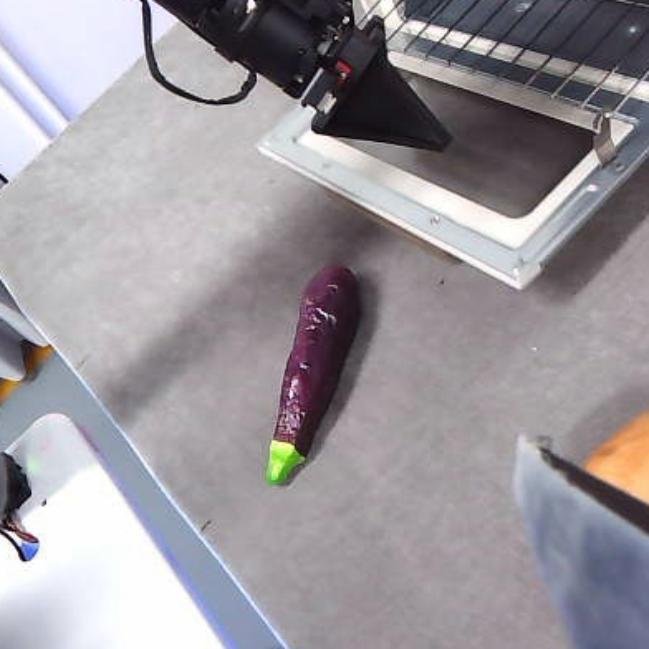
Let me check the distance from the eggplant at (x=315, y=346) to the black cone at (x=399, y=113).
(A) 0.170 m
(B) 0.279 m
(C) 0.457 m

A

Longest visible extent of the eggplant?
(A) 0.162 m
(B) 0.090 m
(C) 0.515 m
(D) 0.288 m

A

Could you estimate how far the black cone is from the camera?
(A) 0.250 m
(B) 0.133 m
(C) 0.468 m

C

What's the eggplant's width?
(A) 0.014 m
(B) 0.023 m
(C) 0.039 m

C

